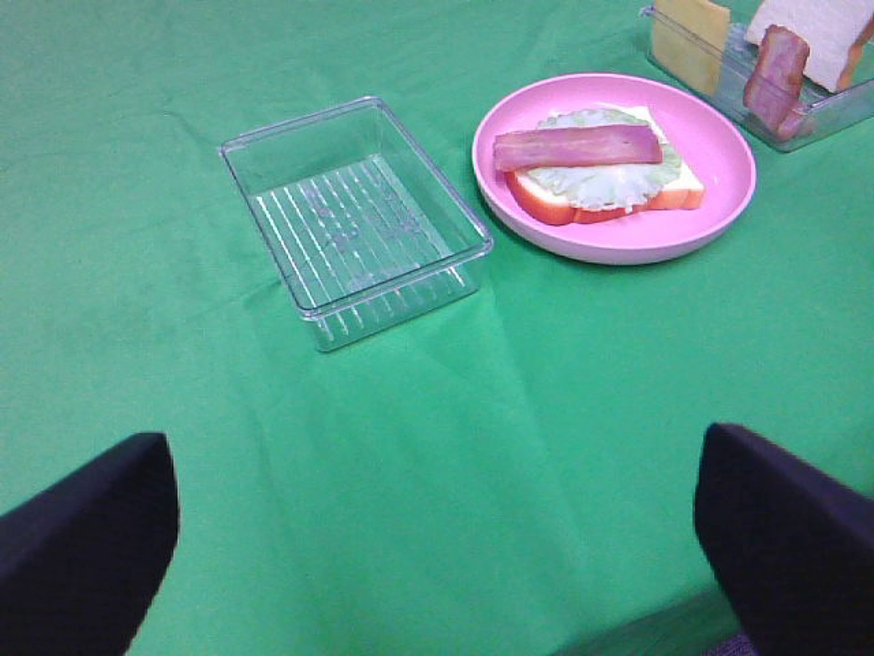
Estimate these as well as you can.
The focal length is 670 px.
Question: To get the bacon strip at x=605, y=144 over to the bread slice at x=836, y=28, would it have to go right or left in the image?
(A) right
(B) left
Answer: (A)

Question: To get the bread slice at x=836, y=28 over to the cheese at x=697, y=64, would it have to go right or left in the image?
(A) left
(B) right
Answer: (A)

Question: vertically in the picture, does the bread slice at x=836, y=28 go down or up to reach the plate at x=642, y=238?
(A) up
(B) down
Answer: (B)

Question: From the cheese at x=697, y=64 to the plate at x=642, y=238: what is the 3D move in camera-relative left/right, up/down and forward/back?
(A) 8.0 cm to the right; 16.3 cm up; 10.7 cm back
(B) 8.0 cm to the left; 16.3 cm down; 10.7 cm back
(C) 8.0 cm to the right; 16.3 cm down; 10.7 cm back
(D) 8.0 cm to the left; 16.3 cm up; 10.7 cm back
Answer: (B)

Question: To reach the bacon strip at x=605, y=144 in this image, which way should the bread slice at x=836, y=28 go vertically?
(A) up
(B) down
Answer: (B)

